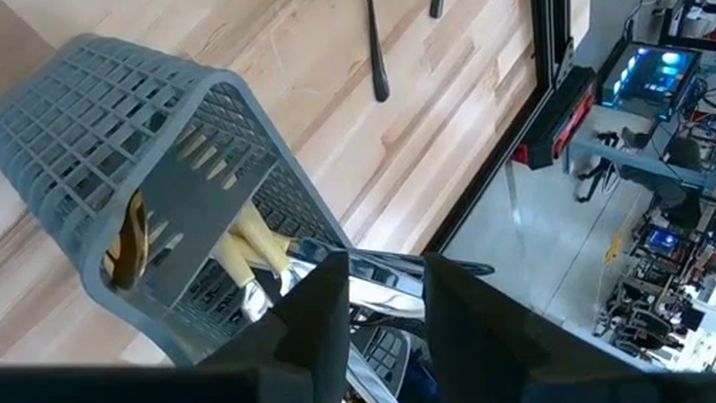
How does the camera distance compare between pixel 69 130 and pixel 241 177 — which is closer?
pixel 69 130

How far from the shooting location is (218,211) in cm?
21.5

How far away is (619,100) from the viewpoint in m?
3.253

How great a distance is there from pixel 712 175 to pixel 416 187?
307.0 centimetres

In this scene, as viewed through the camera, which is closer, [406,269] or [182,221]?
[182,221]

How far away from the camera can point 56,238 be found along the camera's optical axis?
152 millimetres

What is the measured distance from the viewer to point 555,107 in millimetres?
2015

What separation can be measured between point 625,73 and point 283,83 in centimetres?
360.8

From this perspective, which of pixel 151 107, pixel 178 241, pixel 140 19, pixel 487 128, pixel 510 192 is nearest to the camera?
pixel 151 107

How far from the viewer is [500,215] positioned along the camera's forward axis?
2834mm

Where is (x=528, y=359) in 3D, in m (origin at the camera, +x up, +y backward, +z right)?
(-0.021, -0.062, 0.023)

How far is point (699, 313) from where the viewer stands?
13.169ft

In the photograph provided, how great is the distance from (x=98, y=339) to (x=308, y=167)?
8.42 inches

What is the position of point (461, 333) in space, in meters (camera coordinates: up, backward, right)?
(-0.023, -0.081, 0.018)

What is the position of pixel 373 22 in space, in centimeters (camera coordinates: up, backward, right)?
(16.0, -41.1, 1.4)

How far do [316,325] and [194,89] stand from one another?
0.399 ft

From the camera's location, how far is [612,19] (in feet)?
10.285

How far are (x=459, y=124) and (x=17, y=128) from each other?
19.46 inches

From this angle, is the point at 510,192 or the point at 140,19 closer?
the point at 140,19

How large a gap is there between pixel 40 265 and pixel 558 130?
2.020 m

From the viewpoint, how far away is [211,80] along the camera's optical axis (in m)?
0.167

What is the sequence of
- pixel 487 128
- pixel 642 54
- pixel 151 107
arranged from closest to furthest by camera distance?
1. pixel 151 107
2. pixel 487 128
3. pixel 642 54

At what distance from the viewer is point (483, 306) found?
0.077 metres
